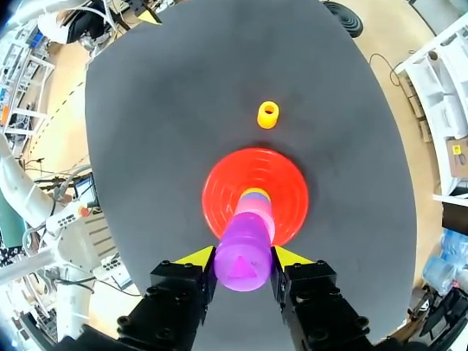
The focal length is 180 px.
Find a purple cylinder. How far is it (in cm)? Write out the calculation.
Pixel: (244, 253)
Endpoints: (216, 251), (270, 251)
Size in the image = 270 − 216 = 54 px
Physical size ≈ 3.7 cm
Distance = focal length × physical size / size in the image = 180 × 3.7 / 54 = 12.3 cm
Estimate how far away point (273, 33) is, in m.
0.279
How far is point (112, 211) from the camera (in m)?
0.320
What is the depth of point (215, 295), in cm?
31.4
